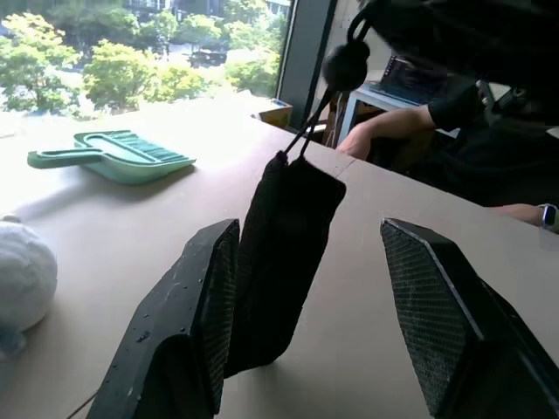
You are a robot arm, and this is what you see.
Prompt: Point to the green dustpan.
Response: (114,157)

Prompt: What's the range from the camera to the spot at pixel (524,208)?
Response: Approx. 31.2 in

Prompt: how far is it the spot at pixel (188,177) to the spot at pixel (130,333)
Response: Approx. 20.6 in

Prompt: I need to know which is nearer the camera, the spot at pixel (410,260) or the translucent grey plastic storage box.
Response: No translucent grey plastic storage box in view

